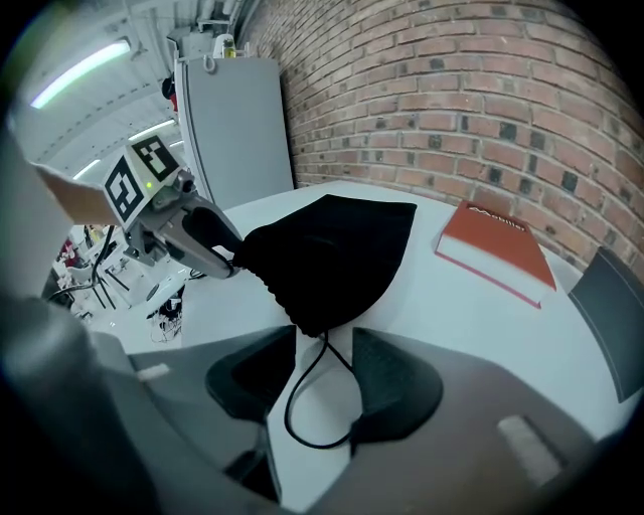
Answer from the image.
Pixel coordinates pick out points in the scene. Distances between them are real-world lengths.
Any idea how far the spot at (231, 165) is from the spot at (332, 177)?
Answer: Roughly 527 mm in a straight line.
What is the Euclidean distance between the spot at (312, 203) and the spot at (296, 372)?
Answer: That's roughly 355 mm.
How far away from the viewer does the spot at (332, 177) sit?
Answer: The camera is 713 mm from the spot at (332, 177).
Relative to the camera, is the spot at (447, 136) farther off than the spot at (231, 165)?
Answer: No
